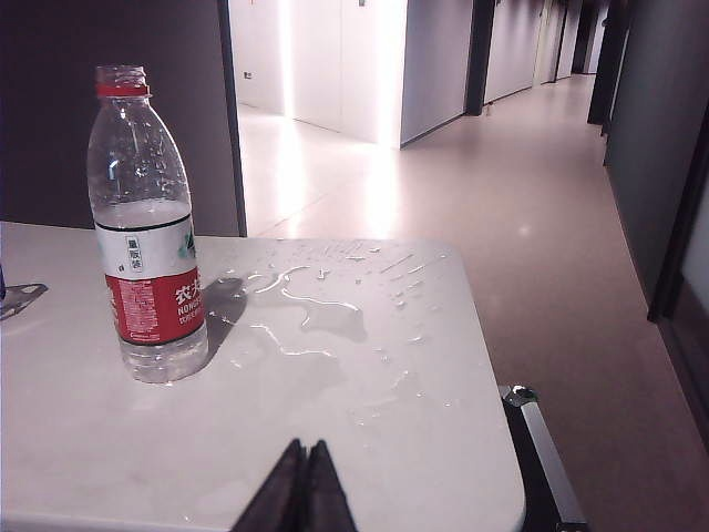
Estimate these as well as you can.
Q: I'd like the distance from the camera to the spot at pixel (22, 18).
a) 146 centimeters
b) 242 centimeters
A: a) 146 centimeters
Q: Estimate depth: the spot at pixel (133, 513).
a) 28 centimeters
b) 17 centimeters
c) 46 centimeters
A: a) 28 centimeters
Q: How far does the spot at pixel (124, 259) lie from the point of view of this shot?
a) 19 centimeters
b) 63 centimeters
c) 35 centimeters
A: c) 35 centimeters
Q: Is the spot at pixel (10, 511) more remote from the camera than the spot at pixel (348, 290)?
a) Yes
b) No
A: b) No
